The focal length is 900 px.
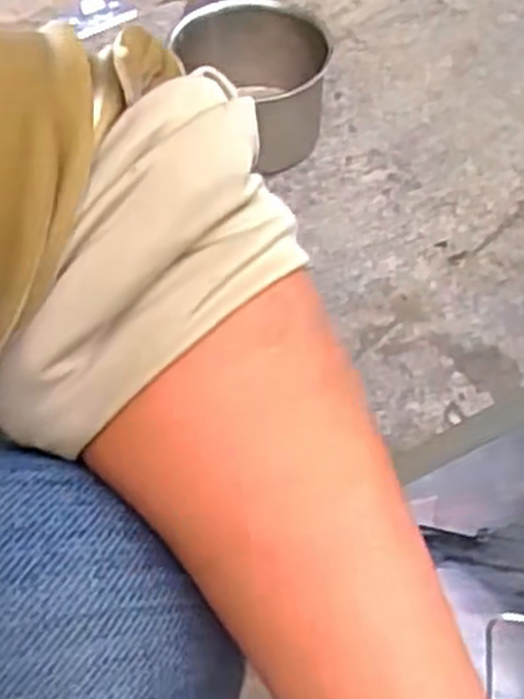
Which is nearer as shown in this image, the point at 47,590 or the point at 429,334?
the point at 47,590

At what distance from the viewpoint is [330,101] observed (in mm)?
960

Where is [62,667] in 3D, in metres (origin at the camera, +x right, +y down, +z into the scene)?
(-0.046, 0.073, 0.210)

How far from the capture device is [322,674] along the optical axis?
0.681 feet

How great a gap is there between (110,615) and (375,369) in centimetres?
55.8

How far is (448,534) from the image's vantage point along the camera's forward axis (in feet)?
2.15

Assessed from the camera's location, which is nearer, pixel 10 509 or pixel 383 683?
pixel 383 683

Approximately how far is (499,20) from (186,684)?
1.01m

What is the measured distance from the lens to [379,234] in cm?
84.5

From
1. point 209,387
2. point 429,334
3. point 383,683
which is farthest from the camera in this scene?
point 429,334

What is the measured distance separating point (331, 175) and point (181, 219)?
68.9 cm

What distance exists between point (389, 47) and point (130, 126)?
85.4 cm

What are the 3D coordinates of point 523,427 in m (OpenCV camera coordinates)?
(0.147, 0.044, 0.506)

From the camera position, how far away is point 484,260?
82.3cm

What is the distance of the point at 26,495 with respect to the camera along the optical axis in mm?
232

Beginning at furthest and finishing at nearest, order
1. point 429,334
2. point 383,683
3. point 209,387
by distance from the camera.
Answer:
point 429,334
point 209,387
point 383,683

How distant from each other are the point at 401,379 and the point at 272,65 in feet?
1.19

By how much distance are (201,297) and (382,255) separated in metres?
0.62

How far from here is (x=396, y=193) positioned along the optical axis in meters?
0.88

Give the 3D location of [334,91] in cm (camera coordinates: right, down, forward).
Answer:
(7.9, -28.1, 97.1)

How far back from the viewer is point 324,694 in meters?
0.21

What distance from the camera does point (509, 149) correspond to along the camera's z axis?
0.93m
